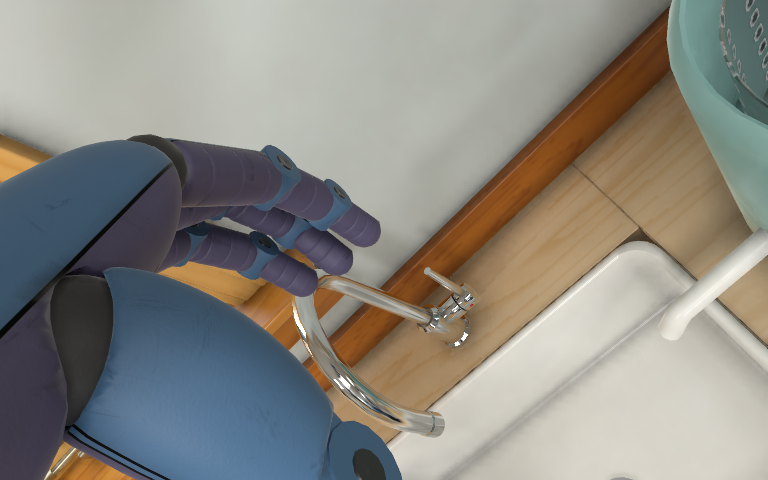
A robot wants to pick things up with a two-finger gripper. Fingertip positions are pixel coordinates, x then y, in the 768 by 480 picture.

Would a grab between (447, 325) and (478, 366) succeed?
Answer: No

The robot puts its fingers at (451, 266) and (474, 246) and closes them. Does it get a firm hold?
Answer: No

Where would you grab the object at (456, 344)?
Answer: [[408, 307], [448, 273]]

